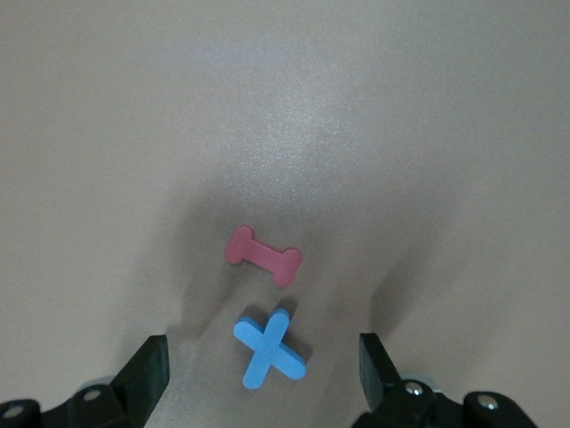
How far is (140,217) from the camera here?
15.8cm

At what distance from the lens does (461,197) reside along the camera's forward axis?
15.5cm

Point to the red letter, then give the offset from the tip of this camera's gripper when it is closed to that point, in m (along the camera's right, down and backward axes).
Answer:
(262, 255), offset (0.000, -0.042, 0.013)

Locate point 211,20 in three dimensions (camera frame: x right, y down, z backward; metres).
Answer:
(-0.034, -0.088, -0.153)

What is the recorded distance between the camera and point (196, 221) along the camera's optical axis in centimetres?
15.8

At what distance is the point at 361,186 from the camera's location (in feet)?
0.511

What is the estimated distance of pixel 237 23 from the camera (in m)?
0.153

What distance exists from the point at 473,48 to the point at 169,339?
191 mm

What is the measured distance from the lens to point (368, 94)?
6.06 inches

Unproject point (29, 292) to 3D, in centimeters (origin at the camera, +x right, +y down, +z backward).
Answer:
(-12.1, 3.6, -16.0)

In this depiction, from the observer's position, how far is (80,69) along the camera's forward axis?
0.155 meters

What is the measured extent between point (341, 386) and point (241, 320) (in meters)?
0.057

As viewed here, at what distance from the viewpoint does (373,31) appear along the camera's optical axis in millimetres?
153

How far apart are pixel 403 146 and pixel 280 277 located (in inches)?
3.16

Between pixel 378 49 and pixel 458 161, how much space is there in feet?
0.203
